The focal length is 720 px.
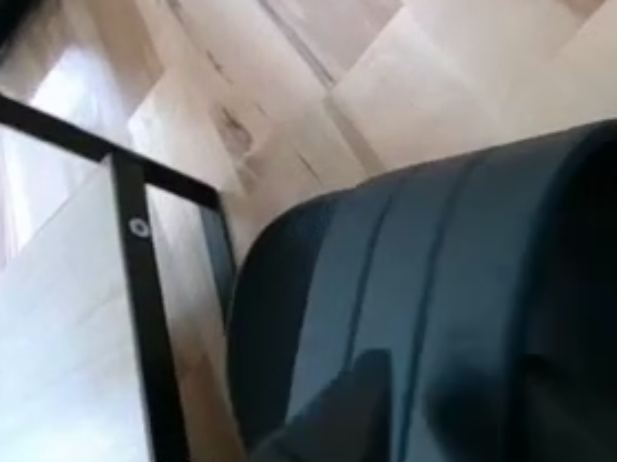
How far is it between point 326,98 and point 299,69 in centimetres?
2.3

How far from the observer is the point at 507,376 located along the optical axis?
9.4 centimetres

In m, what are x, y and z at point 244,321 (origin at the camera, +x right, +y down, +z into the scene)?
(-0.016, 0.024, 0.194)

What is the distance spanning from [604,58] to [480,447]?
12.7 centimetres

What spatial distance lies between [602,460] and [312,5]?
243 millimetres

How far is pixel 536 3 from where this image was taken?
20.4cm

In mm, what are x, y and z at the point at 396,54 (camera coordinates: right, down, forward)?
(30, -59, 239)

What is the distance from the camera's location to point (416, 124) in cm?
22.2

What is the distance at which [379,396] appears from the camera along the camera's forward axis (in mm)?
86

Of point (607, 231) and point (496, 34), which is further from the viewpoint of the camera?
point (496, 34)

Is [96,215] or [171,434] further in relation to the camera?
[96,215]

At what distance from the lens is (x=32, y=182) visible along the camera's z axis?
1.386 ft

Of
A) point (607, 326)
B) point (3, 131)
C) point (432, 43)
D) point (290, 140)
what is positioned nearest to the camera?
point (607, 326)

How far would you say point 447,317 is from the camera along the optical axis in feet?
0.348

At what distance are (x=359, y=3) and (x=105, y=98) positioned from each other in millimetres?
176

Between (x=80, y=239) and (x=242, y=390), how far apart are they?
0.315 ft

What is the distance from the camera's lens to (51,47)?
18.23 inches

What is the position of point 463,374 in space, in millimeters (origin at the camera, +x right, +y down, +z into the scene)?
(22, 21, 100)

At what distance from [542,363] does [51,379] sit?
187mm

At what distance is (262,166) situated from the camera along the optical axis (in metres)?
0.273

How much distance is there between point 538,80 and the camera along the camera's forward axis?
0.194m

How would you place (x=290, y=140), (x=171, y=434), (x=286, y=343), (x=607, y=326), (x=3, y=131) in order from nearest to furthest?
(x=607, y=326)
(x=286, y=343)
(x=171, y=434)
(x=290, y=140)
(x=3, y=131)

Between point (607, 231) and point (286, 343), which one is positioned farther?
point (286, 343)
